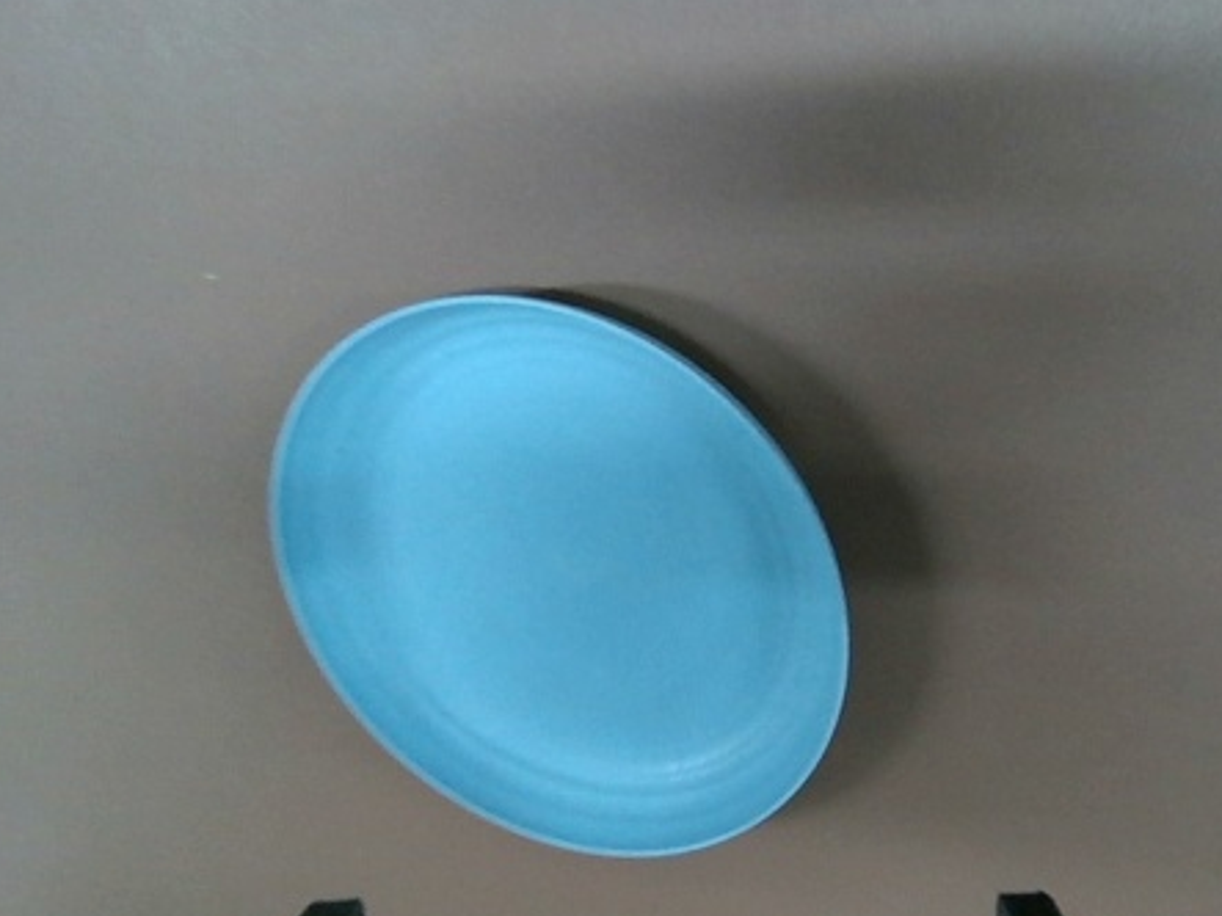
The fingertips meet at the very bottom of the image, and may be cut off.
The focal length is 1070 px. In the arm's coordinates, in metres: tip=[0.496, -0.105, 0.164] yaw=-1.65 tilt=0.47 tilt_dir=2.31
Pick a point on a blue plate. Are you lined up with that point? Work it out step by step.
Blue plate: at (558, 569)
Where the gripper would land: (906, 476)
Gap right in the image: about -0.115 m
Gap up in the image: about -0.047 m
Image right, in the arm's axes = (cos(yaw), sin(yaw)) = (cos(-1.65), sin(-1.65)) = (-0.079, -0.997)
Image up, in the arm's axes = (-sin(yaw), cos(yaw)) = (0.997, -0.079)
Move = gap right * image right + gap up * image up = -0.115 * (-0.079, -0.997) + (-0.047) * (0.997, -0.079) = (-0.038, 0.118) m
Target = tip + move = (0.496, -0.105) + (-0.038, 0.118) = (0.458, 0.013) m
Distance to move = sqrt((-0.038)^2 + 0.118^2) = 0.124 m
Lined up (within 0.02 m)? 0.124 >= 0.02, so no
